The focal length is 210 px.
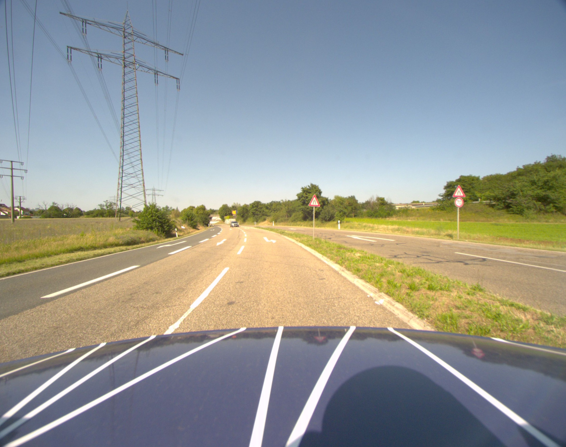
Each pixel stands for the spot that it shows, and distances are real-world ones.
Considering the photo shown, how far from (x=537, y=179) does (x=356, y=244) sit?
48.6m

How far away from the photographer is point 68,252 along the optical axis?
442 inches

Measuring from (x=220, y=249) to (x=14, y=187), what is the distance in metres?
79.5

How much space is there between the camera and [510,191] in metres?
40.5

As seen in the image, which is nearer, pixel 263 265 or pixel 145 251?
pixel 263 265

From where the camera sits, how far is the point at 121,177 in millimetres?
50297

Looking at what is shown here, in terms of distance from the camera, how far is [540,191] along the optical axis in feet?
123

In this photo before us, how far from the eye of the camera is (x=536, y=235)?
1751cm

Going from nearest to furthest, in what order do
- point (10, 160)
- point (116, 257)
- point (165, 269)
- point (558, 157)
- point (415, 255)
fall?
1. point (165, 269)
2. point (415, 255)
3. point (116, 257)
4. point (10, 160)
5. point (558, 157)

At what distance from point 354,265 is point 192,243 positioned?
13574 mm

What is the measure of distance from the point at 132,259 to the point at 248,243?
6927 mm

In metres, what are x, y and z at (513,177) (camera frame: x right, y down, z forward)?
(70.18, -14.16, 65.07)

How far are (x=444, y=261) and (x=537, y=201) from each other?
50.9 meters

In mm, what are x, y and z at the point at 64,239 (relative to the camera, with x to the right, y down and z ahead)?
(-15649, 1141, 15109)

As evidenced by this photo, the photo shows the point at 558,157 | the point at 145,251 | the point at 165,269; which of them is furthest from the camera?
the point at 558,157

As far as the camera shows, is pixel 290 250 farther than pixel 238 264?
Yes

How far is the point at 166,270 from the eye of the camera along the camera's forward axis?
7.51 m

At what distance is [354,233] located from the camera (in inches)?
831

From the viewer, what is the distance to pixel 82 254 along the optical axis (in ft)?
39.1

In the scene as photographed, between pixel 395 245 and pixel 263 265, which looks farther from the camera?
pixel 395 245

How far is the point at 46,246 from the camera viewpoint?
1242cm

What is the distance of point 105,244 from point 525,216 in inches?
2218

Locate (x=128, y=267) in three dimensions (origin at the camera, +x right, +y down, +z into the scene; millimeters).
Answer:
(-6099, 1714, 8376)
